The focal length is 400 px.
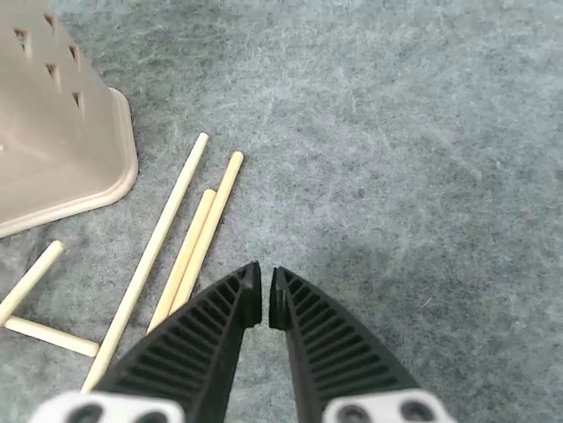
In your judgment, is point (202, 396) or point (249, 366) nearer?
point (202, 396)

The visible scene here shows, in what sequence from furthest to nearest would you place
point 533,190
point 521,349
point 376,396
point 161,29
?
point 161,29
point 533,190
point 521,349
point 376,396

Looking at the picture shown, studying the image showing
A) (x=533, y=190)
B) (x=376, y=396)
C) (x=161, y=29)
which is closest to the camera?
(x=376, y=396)

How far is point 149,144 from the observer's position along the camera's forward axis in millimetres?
203

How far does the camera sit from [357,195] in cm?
18.0

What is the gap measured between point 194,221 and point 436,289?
4.21 inches

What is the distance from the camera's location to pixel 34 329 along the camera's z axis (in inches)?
6.52

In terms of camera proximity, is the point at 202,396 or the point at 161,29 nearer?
the point at 202,396

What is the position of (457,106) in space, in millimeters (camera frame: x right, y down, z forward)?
(80, -50, 190)

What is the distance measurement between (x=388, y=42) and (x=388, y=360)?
0.18 m

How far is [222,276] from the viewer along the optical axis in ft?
0.57

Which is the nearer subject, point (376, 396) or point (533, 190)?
point (376, 396)

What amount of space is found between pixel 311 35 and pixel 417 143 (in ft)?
0.28

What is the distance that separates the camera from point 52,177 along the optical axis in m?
0.17

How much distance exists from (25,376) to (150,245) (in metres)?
0.07

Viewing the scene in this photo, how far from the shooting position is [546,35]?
19.9 cm

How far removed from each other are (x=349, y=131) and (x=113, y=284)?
0.424 feet

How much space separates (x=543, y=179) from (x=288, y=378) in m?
0.14

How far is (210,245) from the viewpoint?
0.18 metres

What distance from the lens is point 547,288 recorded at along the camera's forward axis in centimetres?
15.4

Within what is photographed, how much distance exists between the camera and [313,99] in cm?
20.2

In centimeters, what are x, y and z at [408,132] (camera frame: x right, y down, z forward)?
(5.6, -3.7, 18.8)

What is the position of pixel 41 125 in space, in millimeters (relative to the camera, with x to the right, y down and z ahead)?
(-88, -31, 141)
